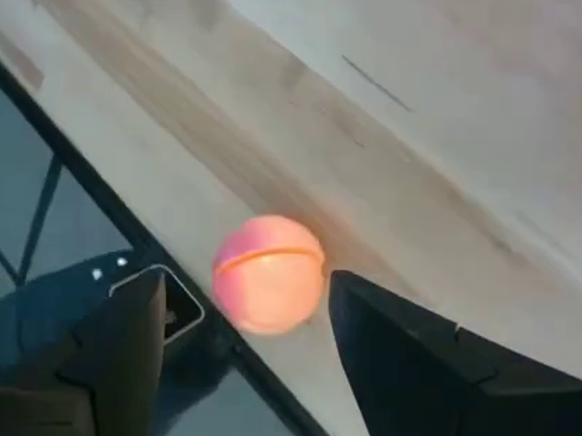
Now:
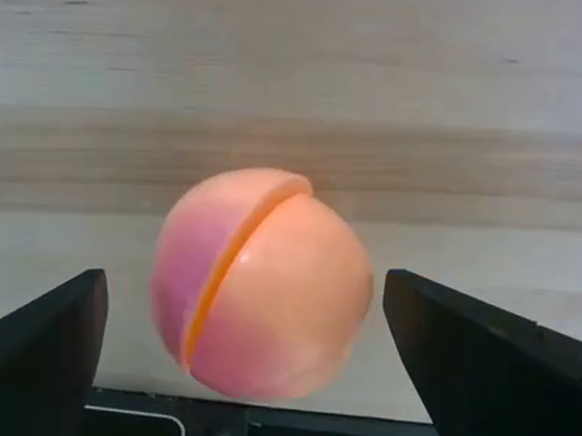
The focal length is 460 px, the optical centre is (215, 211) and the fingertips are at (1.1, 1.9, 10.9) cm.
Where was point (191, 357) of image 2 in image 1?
[216, 279]
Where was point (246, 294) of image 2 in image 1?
[252, 276]
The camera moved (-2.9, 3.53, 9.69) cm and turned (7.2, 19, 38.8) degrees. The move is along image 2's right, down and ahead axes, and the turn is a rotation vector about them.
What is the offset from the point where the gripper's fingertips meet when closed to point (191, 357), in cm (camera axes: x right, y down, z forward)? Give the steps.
In image 1: (216, 279)
Lens distortion: small
With the camera's turn undone = (216, 279) rotated by (-7.2, -19, -38.8) degrees = (134, 374)
Parallax in x = 134 - 191 = -57 px
Pixels from centre = 134 - 215 = -81 px
Depth = (focal length * move right - pixels from centre * move ahead) / parallax = (460 * (-2.9) - (-81) * 9.69) / (-57) = (-1334 - (-784.89)) / (-57) = -549.11 / (-57) = 9.6 cm
Right of the camera = (x - centre x) * depth / focal length = (191 - 215) * 9.6 / 460 = -0.5 cm
Down from the camera = (y - centre y) * depth / focal length = (357 - 211) * 9.6 / 460 = 3.0 cm
Offset = (right, down, depth) - fingertips = (-0.5, 3.0, 9.6) - (1.1, 1.9, 10.9) = (-1.6, 1.1, -1.3) cm
Between the fingers? yes
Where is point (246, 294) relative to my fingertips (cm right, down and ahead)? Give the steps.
In image 1: (252, 276)
Lens distortion: small
With the camera's turn undone = (252, 276) rotated by (-7.2, -19, -38.8) degrees = (162, 345)
Parallax in x = 162 - 246 = -84 px
Pixels from centre = 162 - 215 = -53 px
Depth = (focal length * move right - pixels from centre * move ahead) / parallax = (460 * (-2.9) - (-53) * 9.69) / (-84) = (-1334 - (-513.57)) / (-84) = -820.43 / (-84) = 9.8 cm
Right of the camera = (x - centre x) * depth / focal length = (246 - 215) * 9.8 / 460 = 0.7 cm
Down from the camera = (y - centre y) * depth / focal length = (294 - 211) * 9.8 / 460 = 1.8 cm
Offset = (right, down, depth) - fingertips = (0.7, 1.8, 9.8) - (1.1, 1.9, 10.9) = (-0.4, -0.1, -1.1) cm
Between the fingers? yes
